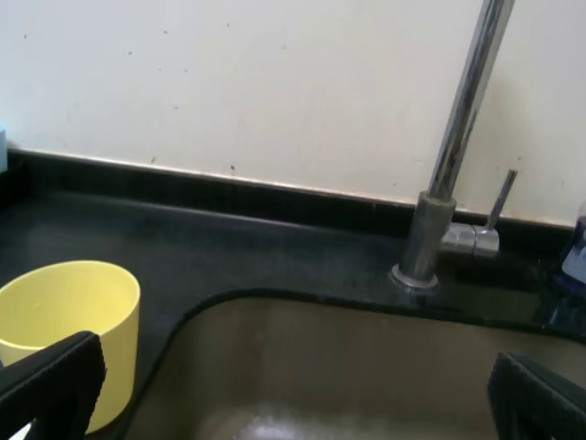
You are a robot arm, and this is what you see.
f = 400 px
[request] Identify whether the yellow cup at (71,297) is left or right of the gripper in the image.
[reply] left
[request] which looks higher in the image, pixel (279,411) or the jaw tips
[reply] the jaw tips
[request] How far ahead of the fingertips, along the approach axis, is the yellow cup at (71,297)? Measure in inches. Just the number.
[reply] 3.9
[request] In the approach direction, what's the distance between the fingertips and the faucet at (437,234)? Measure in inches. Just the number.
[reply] 8.4
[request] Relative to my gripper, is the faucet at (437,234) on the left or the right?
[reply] right
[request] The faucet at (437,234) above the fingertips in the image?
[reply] yes
